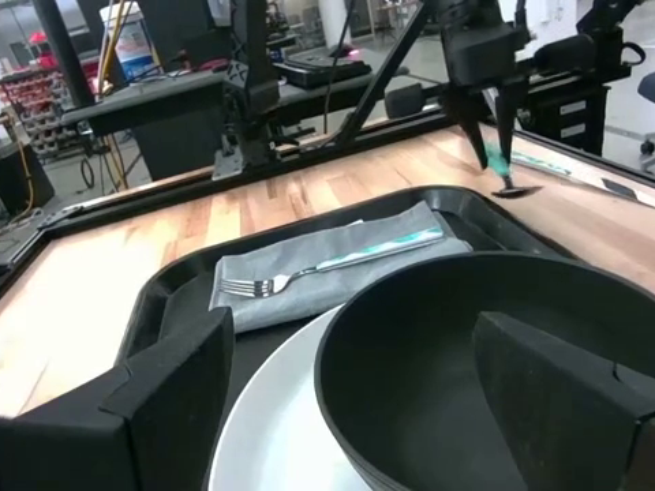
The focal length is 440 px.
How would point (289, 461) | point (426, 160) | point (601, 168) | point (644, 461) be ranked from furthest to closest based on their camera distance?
1. point (426, 160)
2. point (601, 168)
3. point (289, 461)
4. point (644, 461)

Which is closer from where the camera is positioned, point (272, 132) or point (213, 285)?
point (213, 285)

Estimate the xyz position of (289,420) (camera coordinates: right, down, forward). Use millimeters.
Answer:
(-22, 104, 259)

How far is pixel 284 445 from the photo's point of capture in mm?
245

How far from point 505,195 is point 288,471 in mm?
377

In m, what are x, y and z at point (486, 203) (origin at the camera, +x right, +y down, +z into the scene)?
(0.159, -0.042, 0.449)

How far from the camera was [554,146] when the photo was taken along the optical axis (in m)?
0.576

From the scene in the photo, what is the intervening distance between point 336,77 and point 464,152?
0.462m

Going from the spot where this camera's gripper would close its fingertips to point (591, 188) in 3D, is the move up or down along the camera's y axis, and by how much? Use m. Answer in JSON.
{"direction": "up", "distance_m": 0.079}

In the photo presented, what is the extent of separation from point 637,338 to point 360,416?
13.0cm

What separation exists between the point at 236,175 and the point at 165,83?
0.483 m

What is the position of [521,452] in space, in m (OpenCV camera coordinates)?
(0.037, 0.040, 0.085)

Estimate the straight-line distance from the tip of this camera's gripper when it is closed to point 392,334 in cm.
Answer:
13.9

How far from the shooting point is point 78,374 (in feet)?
1.235

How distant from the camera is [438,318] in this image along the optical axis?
25.1 centimetres

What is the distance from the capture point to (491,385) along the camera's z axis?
9.6 centimetres

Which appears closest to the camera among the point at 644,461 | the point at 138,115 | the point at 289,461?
the point at 644,461

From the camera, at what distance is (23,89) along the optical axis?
140.28 inches

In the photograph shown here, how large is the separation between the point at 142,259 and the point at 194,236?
0.071 meters

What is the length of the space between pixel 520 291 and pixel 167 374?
0.215m

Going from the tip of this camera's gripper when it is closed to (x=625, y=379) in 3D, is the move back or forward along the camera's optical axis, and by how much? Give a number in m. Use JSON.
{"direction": "back", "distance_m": 0.040}

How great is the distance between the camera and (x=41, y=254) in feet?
2.110

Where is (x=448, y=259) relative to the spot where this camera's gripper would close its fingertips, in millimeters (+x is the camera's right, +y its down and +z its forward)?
(60, -12, 136)

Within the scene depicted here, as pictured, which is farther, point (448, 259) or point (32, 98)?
point (32, 98)

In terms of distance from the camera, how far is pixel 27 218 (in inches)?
130.80

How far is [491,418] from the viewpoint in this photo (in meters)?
0.238

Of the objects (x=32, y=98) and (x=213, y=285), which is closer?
(x=213, y=285)
